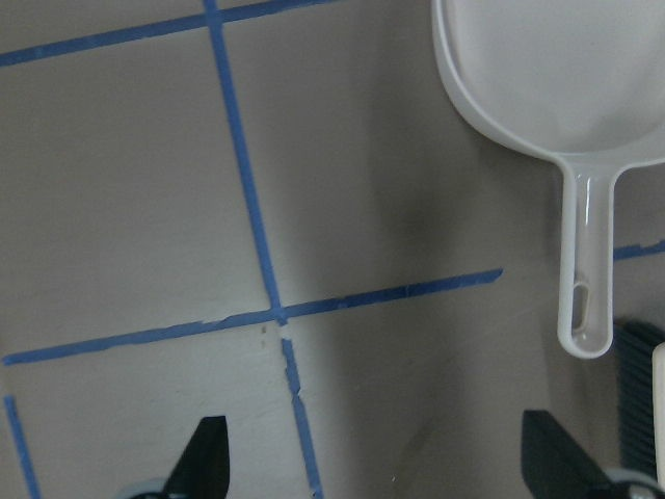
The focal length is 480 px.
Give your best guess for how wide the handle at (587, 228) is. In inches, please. 1.3 in
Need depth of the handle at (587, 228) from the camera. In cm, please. 31.9 cm
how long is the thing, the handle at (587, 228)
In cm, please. 13.1 cm
